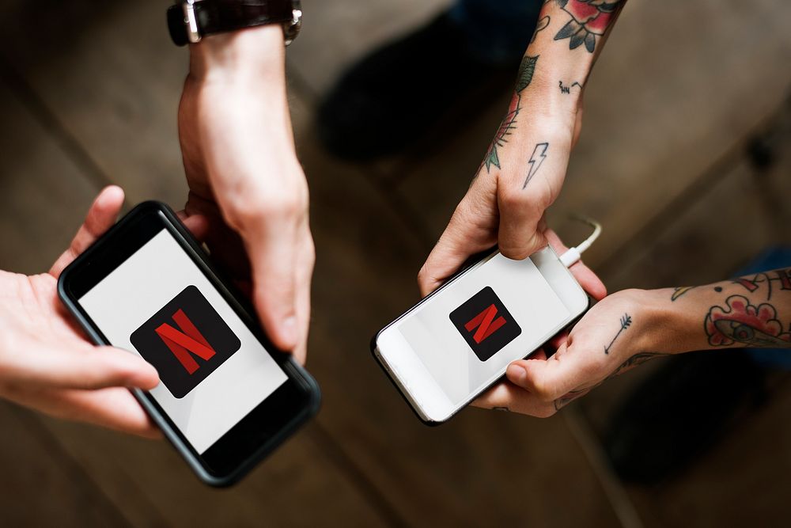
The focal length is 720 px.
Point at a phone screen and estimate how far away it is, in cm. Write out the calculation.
Position in the image: (183, 339)
Opposite edges: (123, 262), (244, 415)
Size in the image = sqrt((244 - 123)^2 + (415 - 262)^2) = 195 px
Real size: about 10.8 cm
Distance from the camera = focal length * real size / size in the image = 720 * 10.8 / 195 = 39.9 cm
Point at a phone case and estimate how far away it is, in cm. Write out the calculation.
Position in the image: (240, 313)
Opposite edges: (110, 229), (269, 453)
Size in the image = sqrt((269 - 110)^2 + (453 - 229)^2) = 275 px
Real size: about 15.0 cm
Distance from the camera = focal length * real size / size in the image = 720 * 15.0 / 275 = 39.3 cm
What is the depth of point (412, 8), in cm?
64.5
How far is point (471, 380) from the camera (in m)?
0.437
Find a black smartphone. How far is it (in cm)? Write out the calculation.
Position in the image: (188, 344)
Opposite edges: (105, 235), (271, 449)
Size in the image = sqrt((271 - 105)^2 + (449 - 235)^2) = 271 px
Real size: about 14.9 cm
Distance from the camera = focal length * real size / size in the image = 720 * 14.9 / 271 = 39.6 cm
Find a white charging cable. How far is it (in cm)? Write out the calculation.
Position in the image: (584, 245)
Opposite edges: (565, 266), (596, 221)
Size in the image = sqrt((596 - 565)^2 + (266 - 221)^2) = 55 px
Real size: about 3.4 cm
Distance from the camera = focal length * real size / size in the image = 720 * 3.4 / 55 = 44.5 cm
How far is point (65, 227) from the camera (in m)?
0.629
